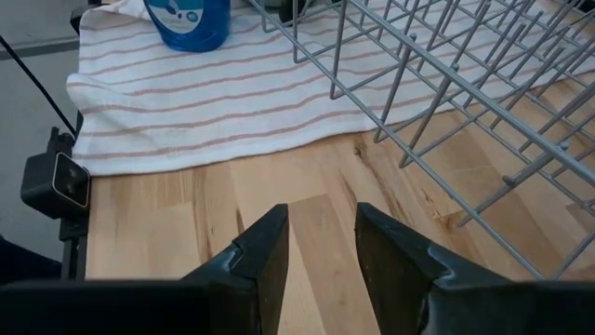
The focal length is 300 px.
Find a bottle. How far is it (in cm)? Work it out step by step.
Pixel: (191, 21)
Opposite edges: (156, 26), (229, 26)
Apparent size = 229 - 156 = 73 px
Real size: about 9.0 cm
Depth = focal length * real size / apparent size = 300 * 9.0 / 73 = 37.0 cm
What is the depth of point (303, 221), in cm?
28.5
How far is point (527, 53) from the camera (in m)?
0.374
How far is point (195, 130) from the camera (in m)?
0.336
